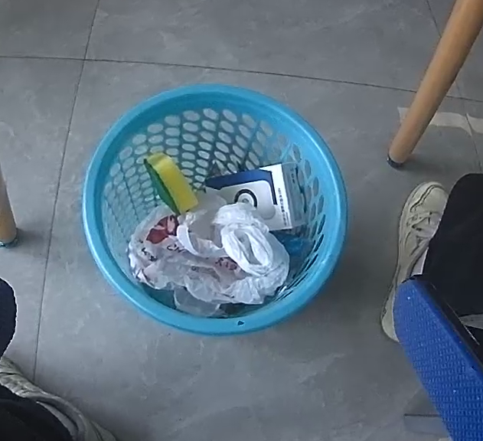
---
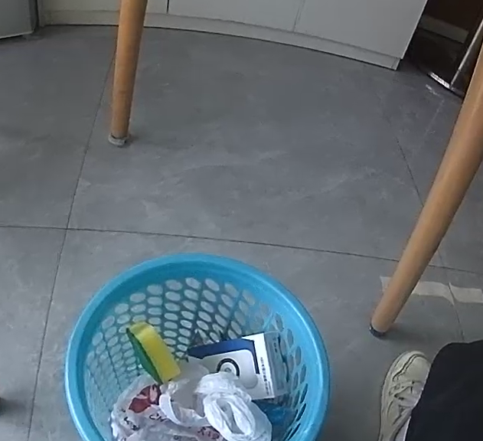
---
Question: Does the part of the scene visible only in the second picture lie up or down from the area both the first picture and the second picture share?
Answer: up

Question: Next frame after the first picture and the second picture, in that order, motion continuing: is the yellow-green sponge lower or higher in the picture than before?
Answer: lower

